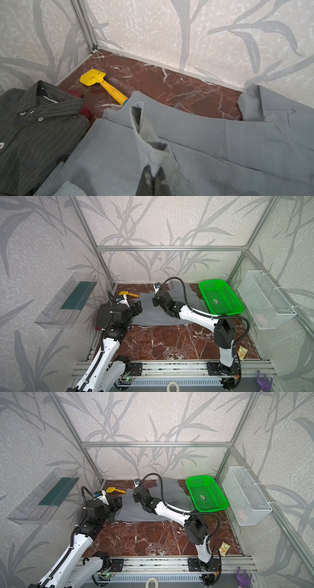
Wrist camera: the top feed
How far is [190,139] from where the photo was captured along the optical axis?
366mm

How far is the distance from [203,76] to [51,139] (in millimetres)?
442

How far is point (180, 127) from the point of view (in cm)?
38.2

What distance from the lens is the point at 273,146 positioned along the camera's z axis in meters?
0.342

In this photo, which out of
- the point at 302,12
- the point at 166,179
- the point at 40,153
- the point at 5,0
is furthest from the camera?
the point at 5,0

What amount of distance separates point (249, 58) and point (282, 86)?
0.391ft

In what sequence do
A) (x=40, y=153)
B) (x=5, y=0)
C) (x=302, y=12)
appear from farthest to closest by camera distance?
(x=5, y=0)
(x=302, y=12)
(x=40, y=153)

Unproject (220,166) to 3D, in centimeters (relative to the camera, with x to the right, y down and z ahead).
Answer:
(13.2, 13.2, 33.1)

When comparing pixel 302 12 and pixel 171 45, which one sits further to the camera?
pixel 171 45

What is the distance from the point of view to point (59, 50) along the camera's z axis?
1.707 feet

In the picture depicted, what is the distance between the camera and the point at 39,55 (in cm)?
46.7

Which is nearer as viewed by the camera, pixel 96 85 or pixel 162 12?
pixel 162 12

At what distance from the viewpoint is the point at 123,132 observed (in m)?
0.370

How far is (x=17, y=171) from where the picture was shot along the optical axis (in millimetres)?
281

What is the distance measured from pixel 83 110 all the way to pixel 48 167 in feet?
0.468

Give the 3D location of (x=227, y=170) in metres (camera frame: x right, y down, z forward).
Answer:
(0.143, 0.138, 0.328)

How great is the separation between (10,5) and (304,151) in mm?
755

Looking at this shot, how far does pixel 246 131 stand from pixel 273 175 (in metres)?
0.087

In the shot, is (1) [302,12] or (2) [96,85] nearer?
(1) [302,12]

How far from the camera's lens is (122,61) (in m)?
0.535

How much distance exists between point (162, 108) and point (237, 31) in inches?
10.33

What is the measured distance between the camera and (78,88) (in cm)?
46.2

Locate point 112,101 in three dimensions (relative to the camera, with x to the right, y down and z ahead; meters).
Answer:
(-0.130, 0.009, 0.432)
